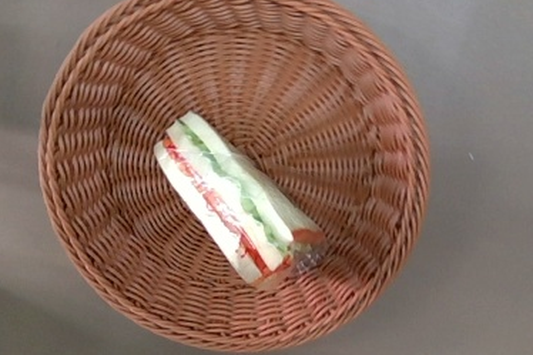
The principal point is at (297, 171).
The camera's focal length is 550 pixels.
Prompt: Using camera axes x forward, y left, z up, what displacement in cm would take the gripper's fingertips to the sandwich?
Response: (19.9, 0.6, 0.7)

